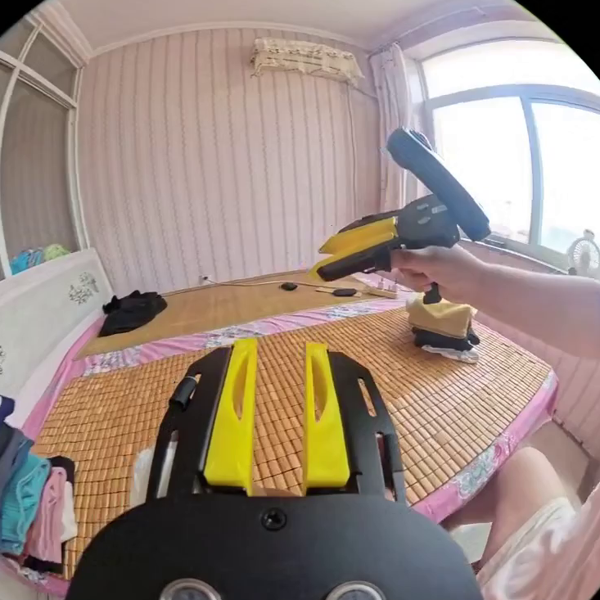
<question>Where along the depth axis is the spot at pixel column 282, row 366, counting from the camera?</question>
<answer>78.1cm.</answer>
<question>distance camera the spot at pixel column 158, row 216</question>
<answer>152.3cm.</answer>
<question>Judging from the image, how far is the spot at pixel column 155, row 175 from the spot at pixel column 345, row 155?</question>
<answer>158.2cm.</answer>
